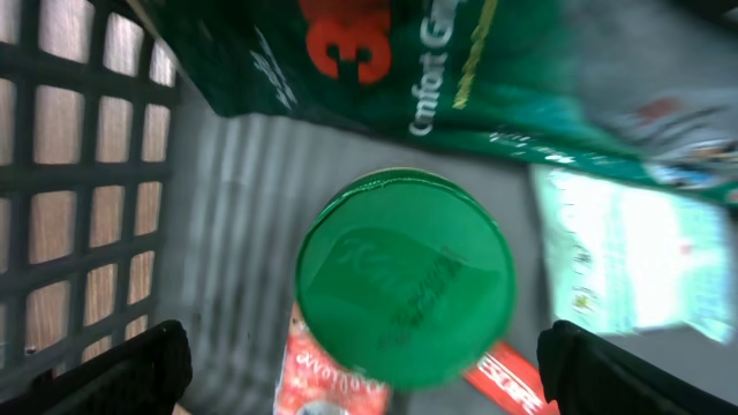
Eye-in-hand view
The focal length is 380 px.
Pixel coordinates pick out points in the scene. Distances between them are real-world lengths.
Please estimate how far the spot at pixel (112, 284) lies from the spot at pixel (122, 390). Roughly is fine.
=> 11 cm
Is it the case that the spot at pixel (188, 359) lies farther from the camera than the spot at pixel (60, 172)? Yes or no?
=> No
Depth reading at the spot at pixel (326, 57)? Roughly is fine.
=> 13 cm
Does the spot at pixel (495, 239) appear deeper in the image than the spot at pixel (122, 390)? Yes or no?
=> Yes
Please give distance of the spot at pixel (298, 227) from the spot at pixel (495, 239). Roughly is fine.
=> 12 cm
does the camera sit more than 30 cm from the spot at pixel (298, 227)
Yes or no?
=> No
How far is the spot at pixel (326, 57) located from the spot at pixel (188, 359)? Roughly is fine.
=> 11 cm
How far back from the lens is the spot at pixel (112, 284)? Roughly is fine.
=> 16 cm
